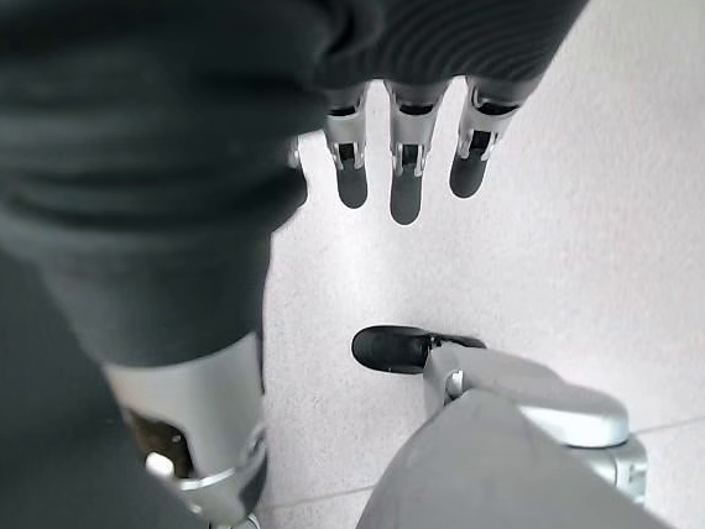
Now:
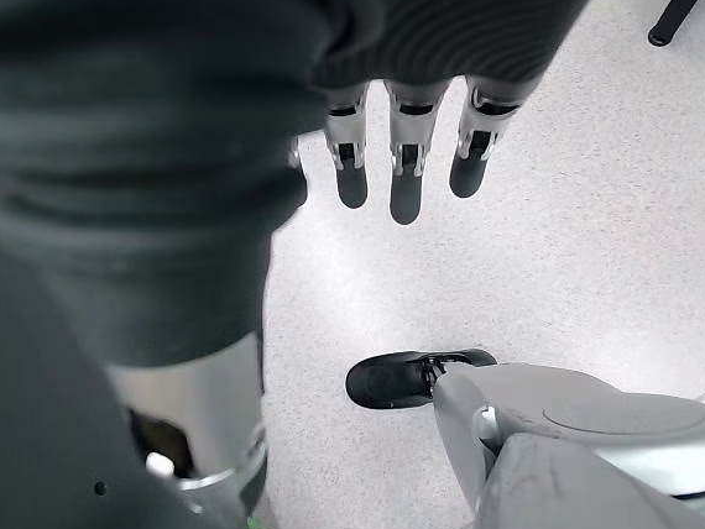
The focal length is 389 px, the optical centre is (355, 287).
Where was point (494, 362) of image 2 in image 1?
[482, 348]
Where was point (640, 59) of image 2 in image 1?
[701, 122]
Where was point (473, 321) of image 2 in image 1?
[478, 313]
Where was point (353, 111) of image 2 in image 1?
on the gripper
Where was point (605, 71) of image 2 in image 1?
[667, 122]
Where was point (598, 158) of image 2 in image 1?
[633, 202]
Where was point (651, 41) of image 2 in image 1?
out of view
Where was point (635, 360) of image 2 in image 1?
[605, 384]
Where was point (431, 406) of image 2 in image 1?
[422, 374]
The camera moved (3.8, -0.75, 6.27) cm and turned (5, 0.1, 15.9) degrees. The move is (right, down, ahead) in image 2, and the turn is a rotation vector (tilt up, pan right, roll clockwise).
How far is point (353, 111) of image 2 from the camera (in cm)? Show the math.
Match in image 1: it moves with the camera, so can't triangulate
Depth by eye ≈ 14.4 cm
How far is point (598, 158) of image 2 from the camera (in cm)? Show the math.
Match in image 1: (633, 202)
Lens distortion: small
Without the rotation = (633, 202) rotated by (-5, -0.1, -15.9) degrees = (597, 166)
Shift in y = 166 − 158 = 8 px, too small to triangulate
Depth by eye ≈ 57.0 cm
